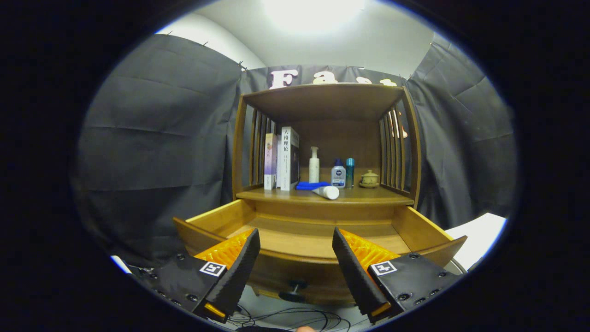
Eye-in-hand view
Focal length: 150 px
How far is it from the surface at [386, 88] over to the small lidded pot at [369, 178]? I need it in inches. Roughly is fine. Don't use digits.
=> sixteen inches
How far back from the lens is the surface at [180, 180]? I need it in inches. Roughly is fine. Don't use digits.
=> twenty-eight inches
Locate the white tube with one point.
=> [326, 192]
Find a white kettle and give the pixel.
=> not in the image
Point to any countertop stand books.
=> [286, 158]
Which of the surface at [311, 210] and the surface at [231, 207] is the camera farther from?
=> the surface at [311, 210]
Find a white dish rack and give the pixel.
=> no white dish rack in this image
